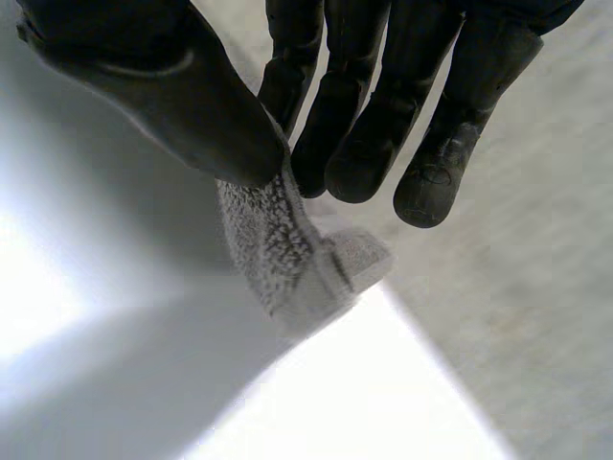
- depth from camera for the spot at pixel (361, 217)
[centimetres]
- Approximately 65.3 cm
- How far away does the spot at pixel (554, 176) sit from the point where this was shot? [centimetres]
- Approximately 52.1 cm
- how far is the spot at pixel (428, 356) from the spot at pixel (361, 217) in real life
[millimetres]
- Approximately 247 mm
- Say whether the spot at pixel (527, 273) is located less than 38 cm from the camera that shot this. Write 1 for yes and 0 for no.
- 0
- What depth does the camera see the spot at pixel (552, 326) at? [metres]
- Approximately 0.535 m
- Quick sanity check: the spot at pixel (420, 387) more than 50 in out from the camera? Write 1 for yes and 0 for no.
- 0
